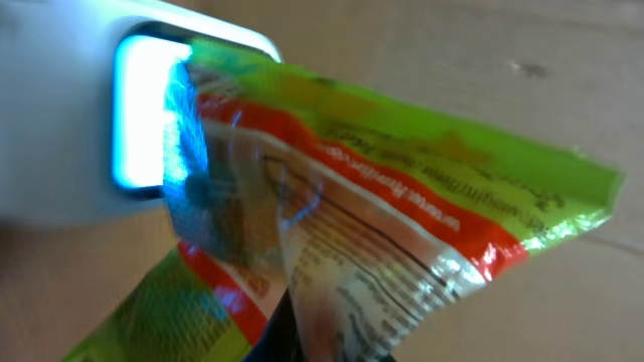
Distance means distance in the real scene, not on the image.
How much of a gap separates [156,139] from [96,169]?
0.03 m

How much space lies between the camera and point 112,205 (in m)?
0.13

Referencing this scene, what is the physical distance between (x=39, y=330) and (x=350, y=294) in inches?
7.88

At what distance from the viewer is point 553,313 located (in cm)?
25.1

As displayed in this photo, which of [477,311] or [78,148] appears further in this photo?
[477,311]

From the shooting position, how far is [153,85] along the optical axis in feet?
0.41

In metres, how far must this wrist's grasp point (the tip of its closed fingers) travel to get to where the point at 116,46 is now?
0.11

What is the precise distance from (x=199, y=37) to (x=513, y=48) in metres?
0.19

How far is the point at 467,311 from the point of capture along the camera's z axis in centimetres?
27.2

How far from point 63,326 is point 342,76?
0.24 m

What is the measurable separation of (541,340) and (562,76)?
20.6 centimetres

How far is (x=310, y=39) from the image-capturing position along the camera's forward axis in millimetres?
235

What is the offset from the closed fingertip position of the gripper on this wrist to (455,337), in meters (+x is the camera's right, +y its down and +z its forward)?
(0.119, 0.103, 0.189)

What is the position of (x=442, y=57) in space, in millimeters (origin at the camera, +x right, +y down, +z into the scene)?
(82, -81, 216)

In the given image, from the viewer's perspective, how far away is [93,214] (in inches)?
4.94

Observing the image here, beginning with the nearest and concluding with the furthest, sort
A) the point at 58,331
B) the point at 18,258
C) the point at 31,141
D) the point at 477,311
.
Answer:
1. the point at 31,141
2. the point at 18,258
3. the point at 58,331
4. the point at 477,311

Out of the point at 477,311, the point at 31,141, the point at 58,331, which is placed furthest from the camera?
the point at 477,311

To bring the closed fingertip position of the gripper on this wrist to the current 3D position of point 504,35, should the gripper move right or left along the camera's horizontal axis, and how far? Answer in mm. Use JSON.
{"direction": "right", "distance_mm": 116}

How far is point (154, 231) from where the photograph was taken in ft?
0.81

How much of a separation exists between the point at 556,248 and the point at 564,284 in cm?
3.1

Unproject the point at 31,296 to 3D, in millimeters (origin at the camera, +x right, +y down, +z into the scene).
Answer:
(-151, 62, 170)

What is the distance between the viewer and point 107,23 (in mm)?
107

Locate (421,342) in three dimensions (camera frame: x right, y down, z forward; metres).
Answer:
(0.093, 0.148, 0.295)

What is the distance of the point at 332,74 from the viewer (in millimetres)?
239

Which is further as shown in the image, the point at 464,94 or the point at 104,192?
the point at 464,94

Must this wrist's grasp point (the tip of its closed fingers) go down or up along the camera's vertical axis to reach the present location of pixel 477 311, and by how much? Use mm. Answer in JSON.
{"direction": "down", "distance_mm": 75}
